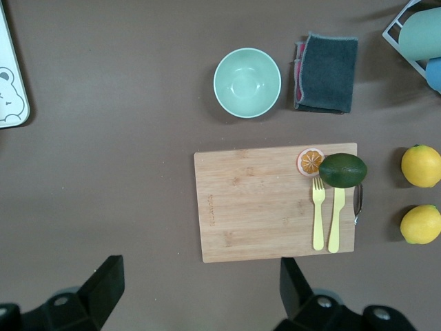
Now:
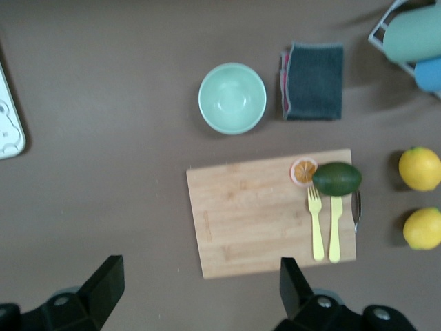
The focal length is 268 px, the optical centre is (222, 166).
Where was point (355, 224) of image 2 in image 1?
[356, 217]
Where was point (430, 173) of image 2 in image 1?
[432, 170]
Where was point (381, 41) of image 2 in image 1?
[396, 38]
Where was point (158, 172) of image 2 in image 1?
[165, 152]
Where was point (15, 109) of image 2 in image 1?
[21, 78]
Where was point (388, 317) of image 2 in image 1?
on the gripper
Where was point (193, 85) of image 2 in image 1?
[207, 68]
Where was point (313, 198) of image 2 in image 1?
[318, 188]
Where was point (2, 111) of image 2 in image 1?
[7, 78]
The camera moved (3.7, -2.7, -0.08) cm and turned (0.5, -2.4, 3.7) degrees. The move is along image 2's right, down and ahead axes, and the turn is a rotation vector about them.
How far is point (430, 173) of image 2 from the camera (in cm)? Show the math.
Match in image 1: (432, 170)
Lens distortion: small
Corrected for the turn = (432, 170) rotated by (-0.5, 2.4, -3.7) degrees = (451, 158)
Shift in x = 451 − 430 = 21 px
Pixels from centre = 451 − 222 = 229 px
Depth = (focal length × move right − pixels from centre × move ahead) ÷ shift = (268 × 3.7 − 229 × (-0.08)) ÷ 21 = (991.6 − (-18.32)) ÷ 21 = 1009.92 ÷ 21 = 48.1 cm
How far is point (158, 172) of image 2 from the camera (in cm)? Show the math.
Match in image 1: (165, 152)
Lens distortion: small
Corrected for the turn = (165, 152) rotated by (-0.5, 2.4, -3.7) degrees = (176, 158)
Shift in x = 176 − 158 = 18 px
Pixels from centre = 176 − 222 = -46 px
Depth = (focal length × move right − pixels from centre × move ahead) ÷ shift = (268 × 3.7 − (-46) × (-0.08)) ÷ 18 = (991.6 − 3.68) ÷ 18 = 987.92 ÷ 18 = 54.9 cm
